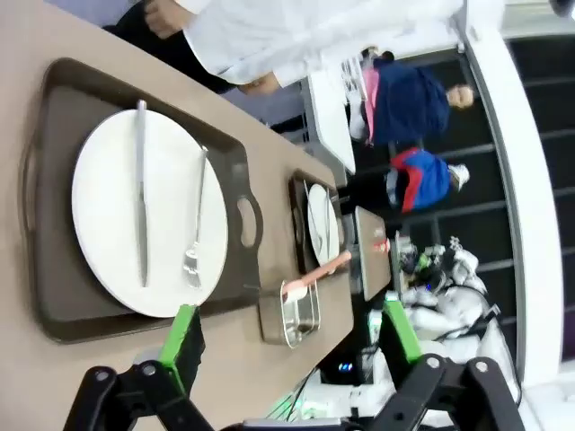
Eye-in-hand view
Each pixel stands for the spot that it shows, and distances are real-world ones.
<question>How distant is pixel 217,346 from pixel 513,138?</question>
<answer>5.0 m</answer>
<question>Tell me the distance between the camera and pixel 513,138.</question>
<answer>3.8 m, roughly.</answer>
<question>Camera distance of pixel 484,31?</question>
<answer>It's roughly 4.0 m from the lens.</answer>
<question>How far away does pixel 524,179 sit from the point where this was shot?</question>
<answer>3.8 m.</answer>
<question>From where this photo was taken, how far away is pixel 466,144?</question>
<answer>About 4.4 m from the camera.</answer>
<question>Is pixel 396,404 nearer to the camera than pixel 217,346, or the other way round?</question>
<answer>Pixel 396,404, it seems.</answer>
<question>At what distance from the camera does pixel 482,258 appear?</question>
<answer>Around 4.2 m.</answer>
